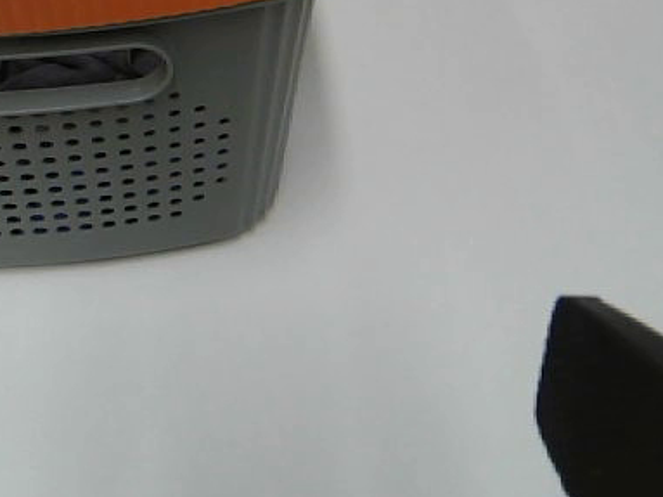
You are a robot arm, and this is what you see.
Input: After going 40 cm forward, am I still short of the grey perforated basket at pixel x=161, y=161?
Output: no
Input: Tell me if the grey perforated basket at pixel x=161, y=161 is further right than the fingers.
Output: no
